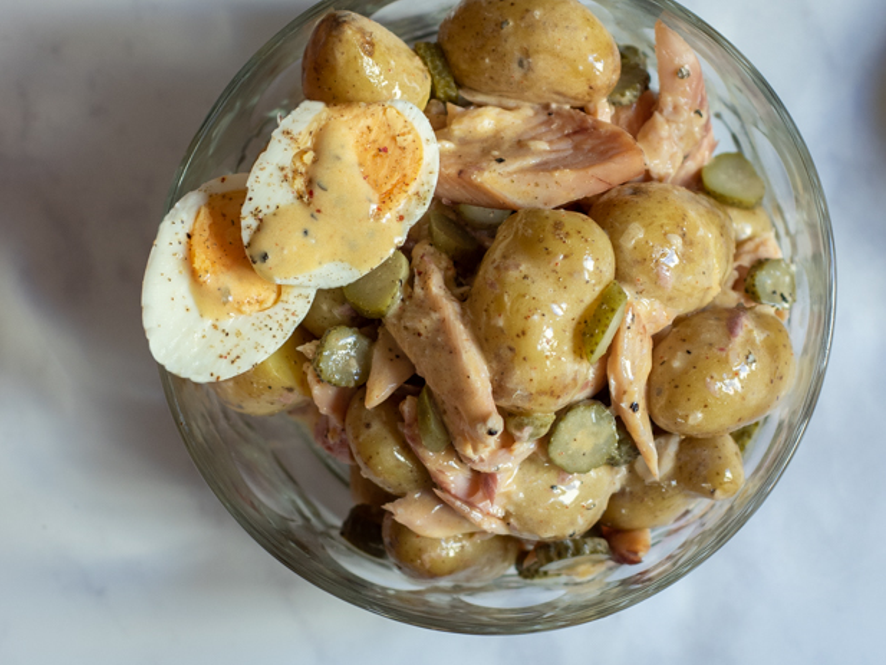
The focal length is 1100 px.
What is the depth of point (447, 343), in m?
0.257
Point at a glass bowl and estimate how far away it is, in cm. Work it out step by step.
Location: (318, 489)
Endpoints: (341, 598), (668, 0)
Size in pixels = sqrt((668 - 341)**2 + (598 - 0)**2) = 682 px
Actual size ~ 19.6 cm
Distance from the camera = focal length * actual size / size in pixels = 1100 * 19.6 / 682 = 31.6 cm
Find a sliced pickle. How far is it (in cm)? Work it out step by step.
Location: (565, 559)
Endpoints: (517, 566), (611, 550)
Size in pixels = sqrt((611 - 517)**2 + (566 - 550)**2) = 95 px
Actual size ~ 2.5 cm
Distance from the camera = focal length * actual size / size in pixels = 1100 * 2.5 / 95 = 28.9 cm
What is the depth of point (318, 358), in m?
0.270
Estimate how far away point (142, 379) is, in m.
0.350
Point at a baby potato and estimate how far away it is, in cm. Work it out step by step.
Location: (539, 306)
Endpoints: (524, 412), (553, 210)
Size in pixels = sqrt((553 - 524)**2 + (412 - 210)**2) = 204 px
Actual size ~ 4.7 cm
Distance from the camera = focal length * actual size / size in pixels = 1100 * 4.7 / 204 = 25.3 cm
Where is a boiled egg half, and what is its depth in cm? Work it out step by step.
Location: (213, 290)
Endpoints: (197, 190), (226, 378)
Size in pixels = sqrt((226 - 197)**2 + (378 - 190)**2) = 190 px
Actual size ~ 4.6 cm
Distance from the camera = focal length * actual size / size in pixels = 1100 * 4.6 / 190 = 26.6 cm
